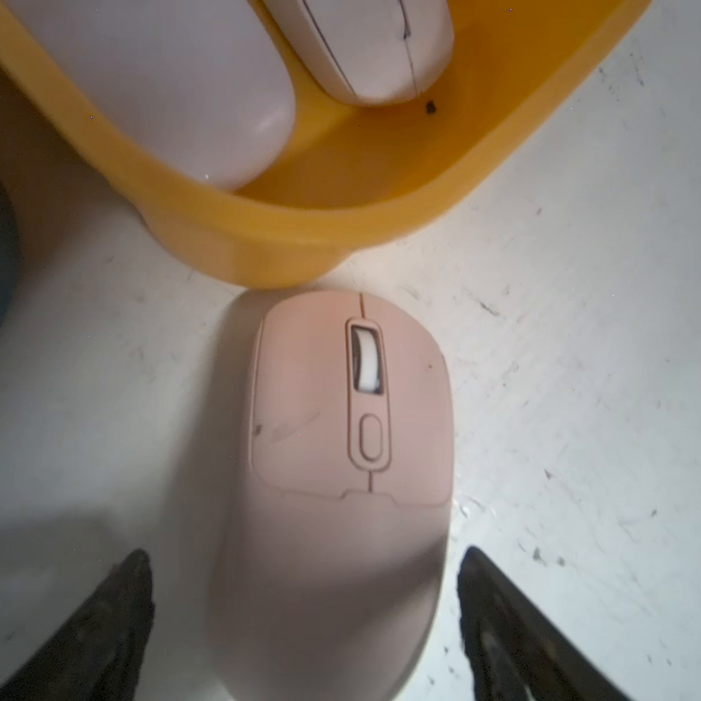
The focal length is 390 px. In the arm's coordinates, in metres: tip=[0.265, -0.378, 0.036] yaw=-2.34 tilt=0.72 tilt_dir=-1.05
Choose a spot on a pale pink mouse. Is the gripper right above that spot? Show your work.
Pale pink mouse: at (346, 462)
Spot straight below the gripper: (303, 565)
Error right in the picture ~ 0.007 m
Error up in the picture ~ 0.023 m
Picture right, in the arm's axes = (cos(yaw), sin(yaw)) = (cos(-2.34), sin(-2.34)) = (-0.696, -0.718)
Picture up, in the arm's axes = (-sin(yaw), cos(yaw)) = (0.718, -0.696)
Move = error right * picture right + error up * picture up = 0.007 * (-0.696, -0.718) + 0.023 * (0.718, -0.696) = (0.012, -0.021) m
Goal = tip + move = (0.265, -0.378) + (0.012, -0.021) = (0.277, -0.399) m
Length of the move = sqrt(0.012**2 + (-0.021)**2) = 0.024 m
Lined up (within 0.02 m)? 0.024 >= 0.02, so no
